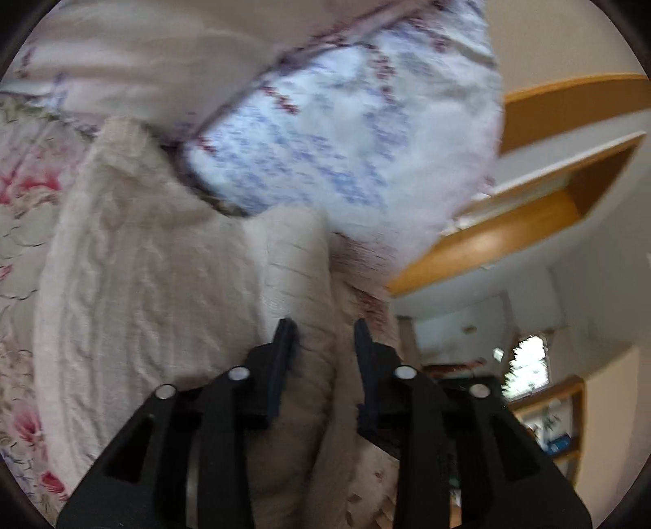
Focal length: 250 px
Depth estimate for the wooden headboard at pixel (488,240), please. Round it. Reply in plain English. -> 4 ft or so.
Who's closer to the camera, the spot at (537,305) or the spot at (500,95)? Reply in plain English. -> The spot at (500,95), I think.
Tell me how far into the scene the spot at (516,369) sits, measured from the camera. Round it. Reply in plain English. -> About 8 ft from the camera.
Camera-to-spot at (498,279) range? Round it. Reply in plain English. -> 9 ft from the camera.
